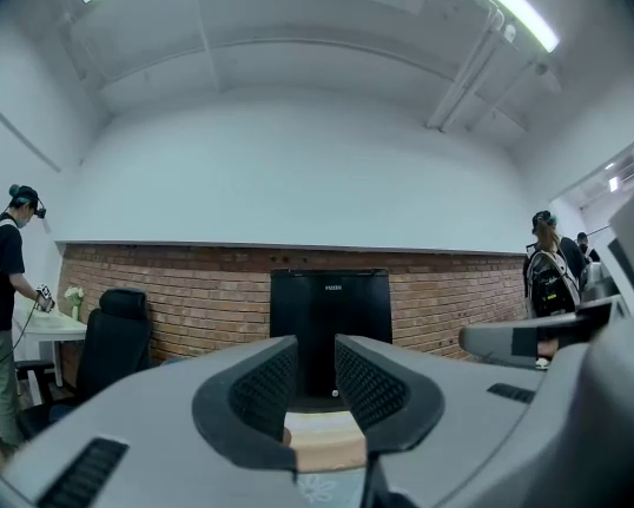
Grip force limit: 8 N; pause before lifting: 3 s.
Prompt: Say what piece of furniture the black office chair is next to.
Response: The black office chair is next to a white table.

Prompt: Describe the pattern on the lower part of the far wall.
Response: It has rows of reddish-brown bricks with visible joints between them.

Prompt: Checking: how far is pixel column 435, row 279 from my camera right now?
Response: Depth: 1.160m.

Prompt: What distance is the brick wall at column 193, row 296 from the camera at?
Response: Around 0.957m.

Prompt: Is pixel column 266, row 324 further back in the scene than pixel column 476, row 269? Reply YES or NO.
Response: NO.

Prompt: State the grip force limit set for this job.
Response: 8 N

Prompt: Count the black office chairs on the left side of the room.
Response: There is one black office chair on the left.

